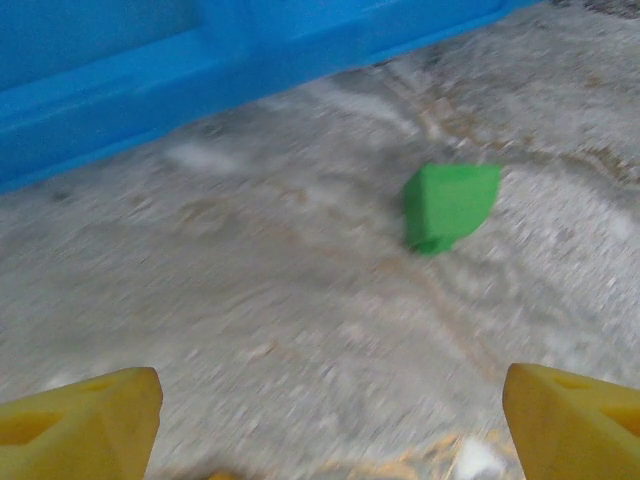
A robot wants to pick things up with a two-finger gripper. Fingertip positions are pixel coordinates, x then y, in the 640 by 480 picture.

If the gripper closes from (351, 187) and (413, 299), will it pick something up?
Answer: No

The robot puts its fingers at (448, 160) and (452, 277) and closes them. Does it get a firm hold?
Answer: Yes

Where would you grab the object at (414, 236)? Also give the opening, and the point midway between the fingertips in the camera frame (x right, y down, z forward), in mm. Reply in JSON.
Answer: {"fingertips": [[406, 157], [471, 264]], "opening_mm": 56, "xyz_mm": [50, -13, 174]}

